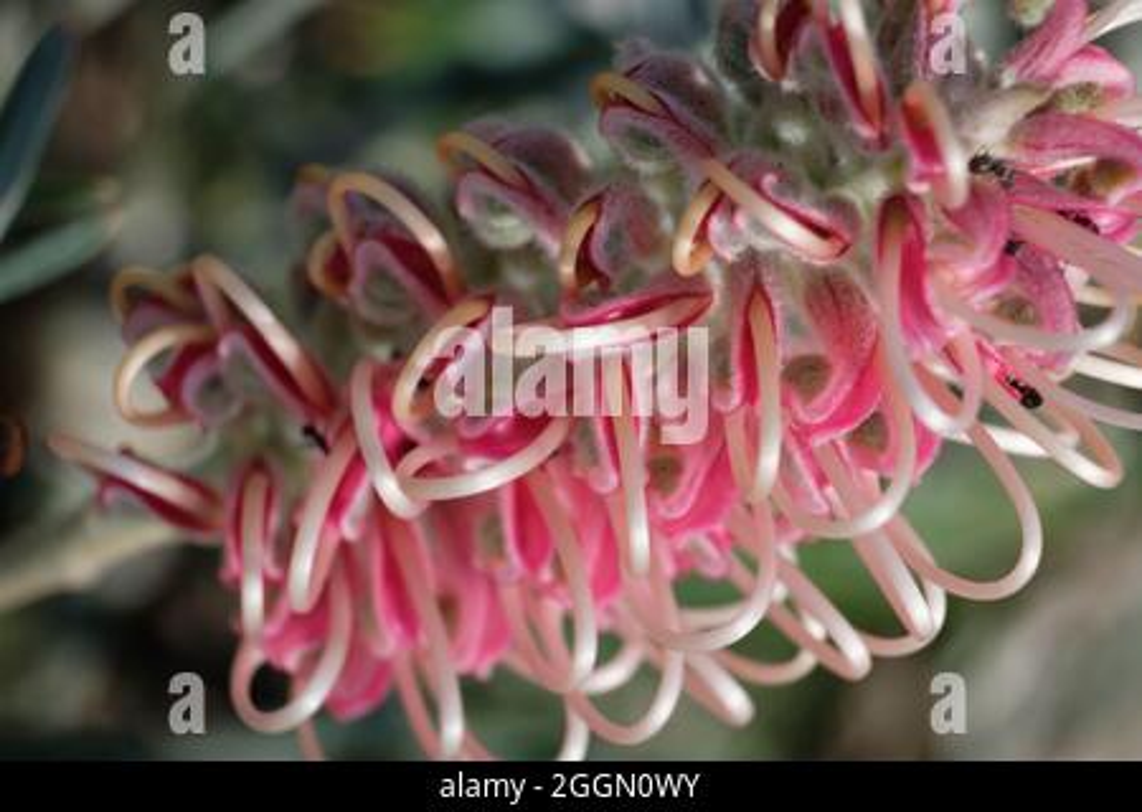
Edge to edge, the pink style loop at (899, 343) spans 5 millimetres.
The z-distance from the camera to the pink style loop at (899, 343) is 160 millimetres.
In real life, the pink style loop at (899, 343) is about 14 millimetres long.
